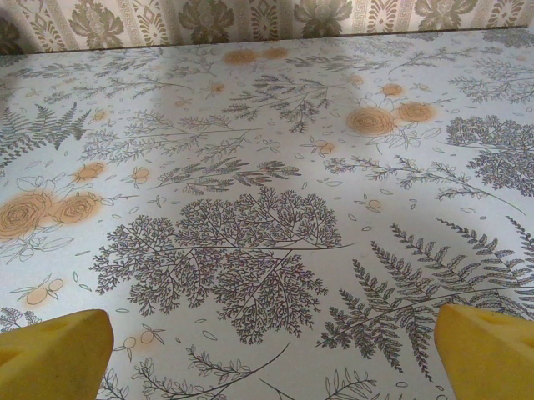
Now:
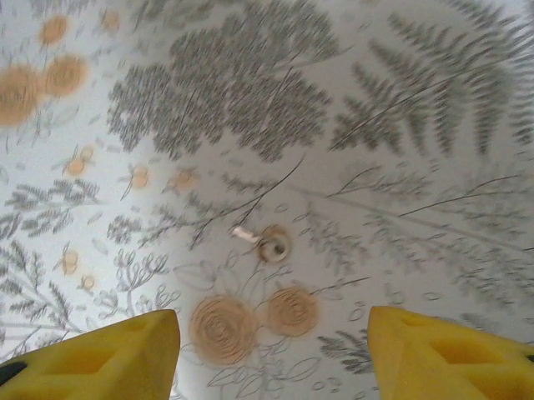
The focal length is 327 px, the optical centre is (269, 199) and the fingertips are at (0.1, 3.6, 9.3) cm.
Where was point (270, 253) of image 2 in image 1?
out of view
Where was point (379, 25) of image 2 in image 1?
[382, 230]
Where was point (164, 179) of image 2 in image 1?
[125, 334]
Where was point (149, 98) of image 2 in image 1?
[145, 246]
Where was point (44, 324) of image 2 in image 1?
out of view
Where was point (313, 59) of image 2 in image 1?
[314, 246]
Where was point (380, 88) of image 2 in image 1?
[380, 289]
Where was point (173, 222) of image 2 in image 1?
[110, 394]
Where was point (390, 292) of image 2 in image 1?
out of view
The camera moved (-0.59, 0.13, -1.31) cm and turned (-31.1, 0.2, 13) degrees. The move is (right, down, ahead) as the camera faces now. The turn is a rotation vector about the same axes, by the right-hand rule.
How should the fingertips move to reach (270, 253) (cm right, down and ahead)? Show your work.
Match in image 1: out of view, so can't triangulate
Depth ≈ 18.5 cm
Right of the camera = (x - centre x) * depth / focal length = (270 - 269) * 18.5 / 327 = 0.1 cm
Down from the camera = (y - centre y) * depth / focal length = (253 - 199) * 18.5 / 327 = 3.1 cm
From the fingertips = (right, down, depth) - fingertips = (0.1, 3.1, 18.5) - (0.1, 3.6, 9.3) = (0.0, -0.5, 9.2) cm
If I closed now, would that point be between the fingertips? no
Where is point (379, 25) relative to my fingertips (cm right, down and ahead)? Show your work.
Match in image 1: (382, 230)
Lens distortion: small, but the point shifts too little to triangulate reliably
Depth ≈ 19.5 cm
Right of the camera = (x - centre x) * depth / focal length = (379 - 269) * 19.5 / 327 = 6.6 cm
Down from the camera = (y - centre y) * depth / focal length = (25 - 199) * 19.5 / 327 = -10.4 cm
From the fingertips = (right, down, depth) - fingertips = (6.6, -10.4, 19.5) - (0.1, 3.6, 9.3) = (6.5, -14.0, 10.2) cm
If I closed now, would that point be between the fingertips? no
